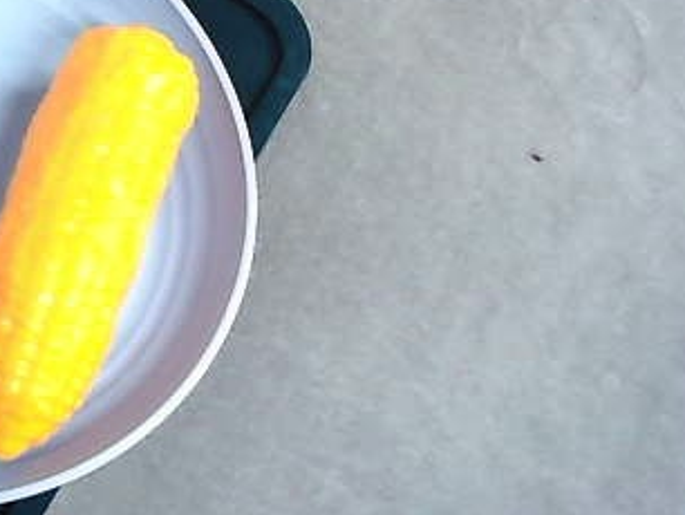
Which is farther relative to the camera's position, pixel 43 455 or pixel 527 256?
pixel 527 256

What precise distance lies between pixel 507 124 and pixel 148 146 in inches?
6.89

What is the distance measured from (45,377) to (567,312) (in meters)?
0.22

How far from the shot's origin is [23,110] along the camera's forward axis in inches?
13.47

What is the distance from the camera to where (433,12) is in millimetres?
429

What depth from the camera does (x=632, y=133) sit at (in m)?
0.46

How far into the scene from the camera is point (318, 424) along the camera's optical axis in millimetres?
360

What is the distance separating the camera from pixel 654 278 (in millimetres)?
438

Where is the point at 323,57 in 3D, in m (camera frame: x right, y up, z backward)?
(-0.008, 0.077, -0.403)

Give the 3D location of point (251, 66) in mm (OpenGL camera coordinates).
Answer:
(-34, 71, -385)

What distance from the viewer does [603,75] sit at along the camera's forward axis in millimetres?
457

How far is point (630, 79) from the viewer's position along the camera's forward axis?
462mm

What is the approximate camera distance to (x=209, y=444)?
340mm

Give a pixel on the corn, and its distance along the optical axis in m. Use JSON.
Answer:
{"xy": [79, 229], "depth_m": 0.291}

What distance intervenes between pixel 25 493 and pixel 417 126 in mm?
212

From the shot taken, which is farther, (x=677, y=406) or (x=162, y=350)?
(x=677, y=406)

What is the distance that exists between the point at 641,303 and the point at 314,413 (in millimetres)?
154

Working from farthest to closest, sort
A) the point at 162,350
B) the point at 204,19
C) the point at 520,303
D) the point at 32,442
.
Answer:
the point at 520,303, the point at 204,19, the point at 162,350, the point at 32,442
